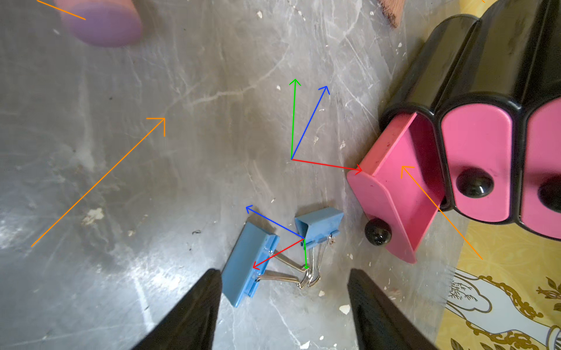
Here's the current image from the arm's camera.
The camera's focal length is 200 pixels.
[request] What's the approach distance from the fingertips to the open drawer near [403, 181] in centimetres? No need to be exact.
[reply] approx. 20 centimeters
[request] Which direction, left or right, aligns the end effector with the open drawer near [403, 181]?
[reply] right
